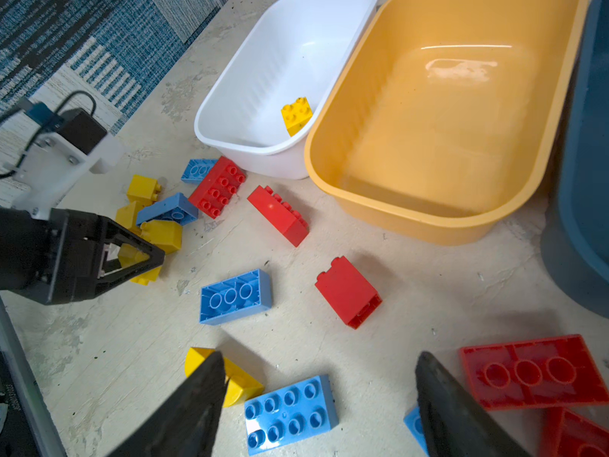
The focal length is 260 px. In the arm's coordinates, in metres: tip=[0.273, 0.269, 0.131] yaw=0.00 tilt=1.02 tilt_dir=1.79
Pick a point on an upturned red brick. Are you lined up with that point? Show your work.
Upturned red brick: at (533, 370)
Spot straight below the gripper: (373, 379)
Offset right in the image ≈ 0.097 m
Offset up in the image ≈ 0.005 m
Image right, in the arm's axes = (cos(yaw), sin(yaw)) = (cos(0.00), sin(0.00)) = (1.000, 0.000)
Image up, in the arm's axes = (-sin(yaw), cos(yaw)) = (0.000, 1.000)
Move = offset right * image right + offset up * image up = 0.097 * (1.000, 0.000) + 0.005 * (0.000, 1.000) = (0.097, 0.005) m
New position = tip + move = (0.273, 0.269) + (0.097, 0.005) = (0.370, 0.274) m
Distance to move = sqrt(0.097^2 + 0.005^2) = 0.097 m
Lined up (within 0.02 m)? 0.097 >= 0.02, so no
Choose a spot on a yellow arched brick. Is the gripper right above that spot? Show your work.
Yellow arched brick: at (235, 380)
Spot straight below the gripper: (373, 379)
Offset right in the image ≈ -0.104 m
Offset up in the image ≈ -0.002 m
Image right, in the arm's axes = (cos(yaw), sin(yaw)) = (cos(0.00), sin(0.00)) = (1.000, 0.000)
Image up, in the arm's axes = (-sin(yaw), cos(yaw)) = (0.000, 1.000)
Move = offset right * image right + offset up * image up = -0.104 * (1.000, 0.000) + (-0.002) * (0.000, 1.000) = (-0.104, -0.002) m
New position = tip + move = (0.273, 0.269) + (-0.104, -0.002) = (0.169, 0.267) m
Distance to move = sqrt((-0.104)^2 + (-0.002)^2) = 0.104 m
Lined up (within 0.02 m)? 0.104 >= 0.02, so no
